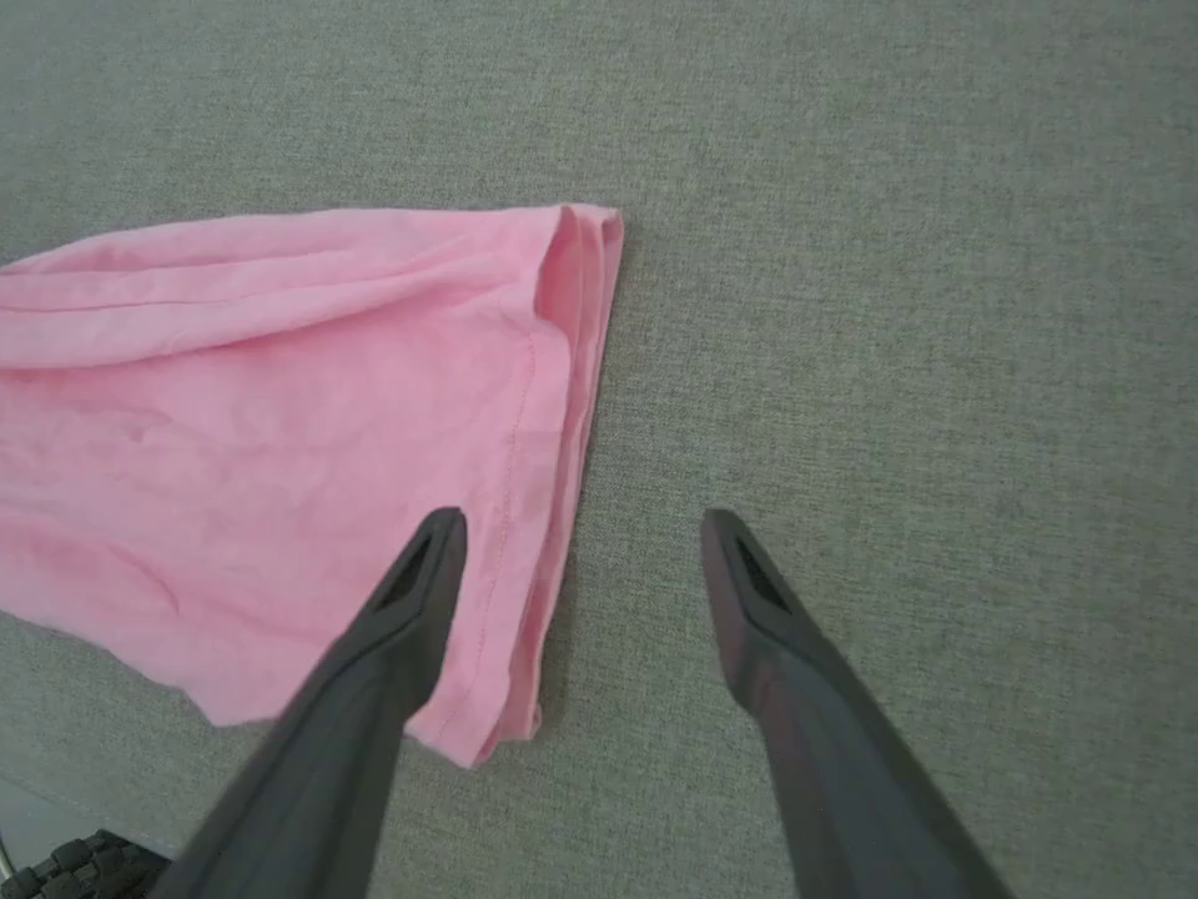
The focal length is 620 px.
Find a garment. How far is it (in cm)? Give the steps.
Location: (226, 426)
Edges: (206, 221), (206, 717)
Apparent size = 717 − 221 = 496 px
True size ≈ 16.8 cm
Distance = focal length × true size ÷ apparent size = 620 × 16.8 ÷ 496 = 21.0 cm
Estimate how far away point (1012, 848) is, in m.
0.147
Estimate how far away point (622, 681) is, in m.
0.175
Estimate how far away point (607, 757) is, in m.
0.173
